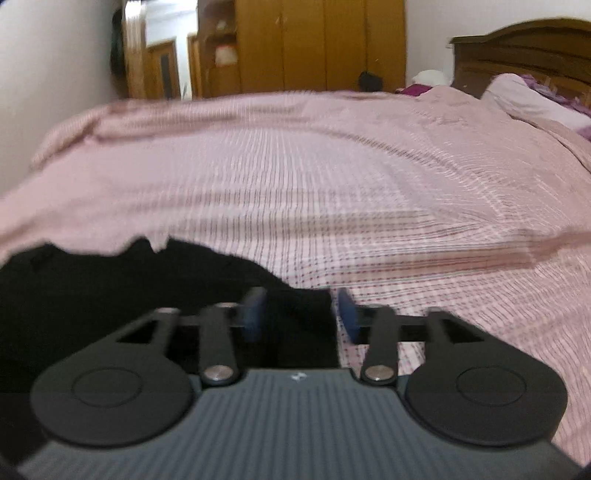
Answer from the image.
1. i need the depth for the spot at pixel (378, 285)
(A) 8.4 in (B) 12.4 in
A
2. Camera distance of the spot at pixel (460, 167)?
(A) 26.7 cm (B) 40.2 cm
B
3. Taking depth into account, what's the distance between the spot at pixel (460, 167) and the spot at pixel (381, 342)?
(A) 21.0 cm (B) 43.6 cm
B
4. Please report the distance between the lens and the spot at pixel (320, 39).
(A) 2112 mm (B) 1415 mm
A
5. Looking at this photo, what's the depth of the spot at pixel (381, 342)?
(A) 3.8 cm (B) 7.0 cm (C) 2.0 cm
B
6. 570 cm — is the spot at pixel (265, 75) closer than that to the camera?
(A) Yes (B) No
A
